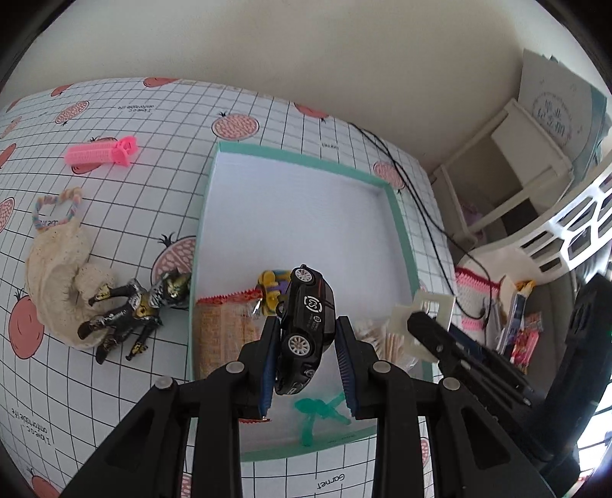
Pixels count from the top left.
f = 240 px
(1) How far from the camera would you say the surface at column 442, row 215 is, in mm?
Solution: 467 millimetres
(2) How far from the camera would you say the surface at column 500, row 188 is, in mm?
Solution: 484 millimetres
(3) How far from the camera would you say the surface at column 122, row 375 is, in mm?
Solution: 130 millimetres
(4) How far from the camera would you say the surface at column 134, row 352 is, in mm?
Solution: 136 millimetres
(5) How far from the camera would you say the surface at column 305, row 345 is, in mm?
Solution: 96 millimetres
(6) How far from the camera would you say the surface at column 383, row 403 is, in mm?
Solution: 64 millimetres
